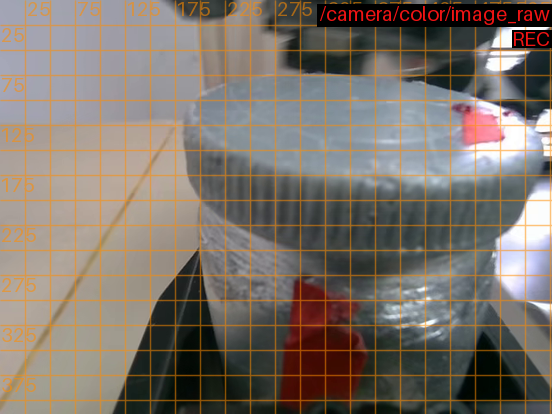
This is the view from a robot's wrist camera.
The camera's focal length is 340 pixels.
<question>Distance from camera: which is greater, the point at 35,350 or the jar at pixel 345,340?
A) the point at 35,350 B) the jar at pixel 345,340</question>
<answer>A) the point at 35,350</answer>
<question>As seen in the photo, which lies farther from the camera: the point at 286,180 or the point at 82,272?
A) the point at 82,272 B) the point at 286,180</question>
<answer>A) the point at 82,272</answer>
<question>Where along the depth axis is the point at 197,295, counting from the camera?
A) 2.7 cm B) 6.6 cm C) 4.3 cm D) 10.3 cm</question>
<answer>B) 6.6 cm</answer>
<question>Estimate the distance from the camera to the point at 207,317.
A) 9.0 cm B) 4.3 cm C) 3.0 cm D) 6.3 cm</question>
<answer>D) 6.3 cm</answer>
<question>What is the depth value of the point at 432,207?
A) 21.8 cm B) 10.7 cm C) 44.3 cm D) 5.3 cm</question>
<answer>D) 5.3 cm</answer>
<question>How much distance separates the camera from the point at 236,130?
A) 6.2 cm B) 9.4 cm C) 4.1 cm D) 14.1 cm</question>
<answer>A) 6.2 cm</answer>
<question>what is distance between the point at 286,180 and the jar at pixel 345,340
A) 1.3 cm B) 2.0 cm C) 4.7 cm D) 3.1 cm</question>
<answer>D) 3.1 cm</answer>
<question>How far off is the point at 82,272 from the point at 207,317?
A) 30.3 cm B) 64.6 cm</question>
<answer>A) 30.3 cm</answer>
